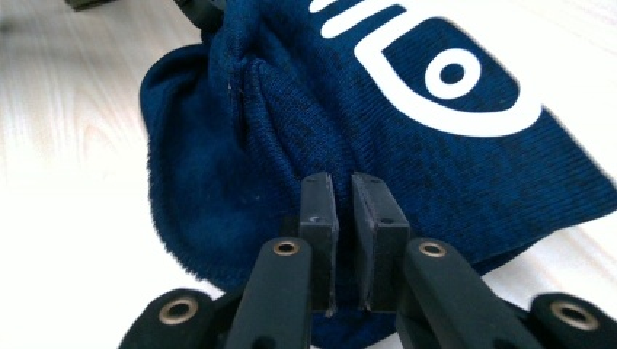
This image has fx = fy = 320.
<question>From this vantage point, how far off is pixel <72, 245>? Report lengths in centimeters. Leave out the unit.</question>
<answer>16.4</answer>
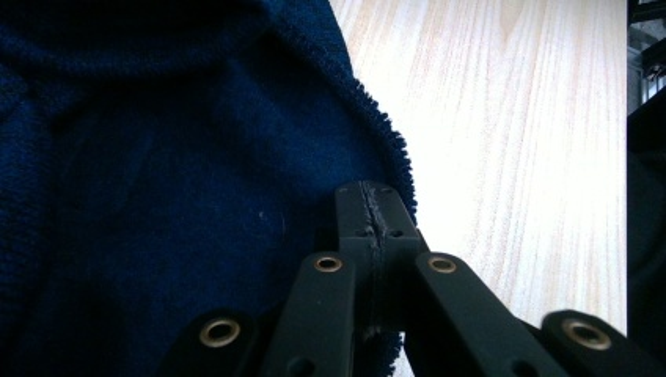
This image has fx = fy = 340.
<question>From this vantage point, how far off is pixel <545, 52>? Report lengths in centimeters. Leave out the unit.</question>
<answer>16.0</answer>
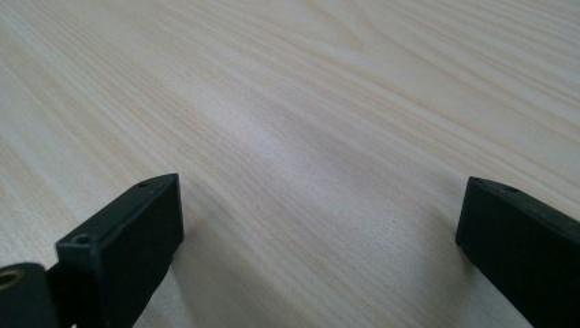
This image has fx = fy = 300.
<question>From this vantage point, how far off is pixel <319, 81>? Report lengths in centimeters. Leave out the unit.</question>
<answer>13.5</answer>
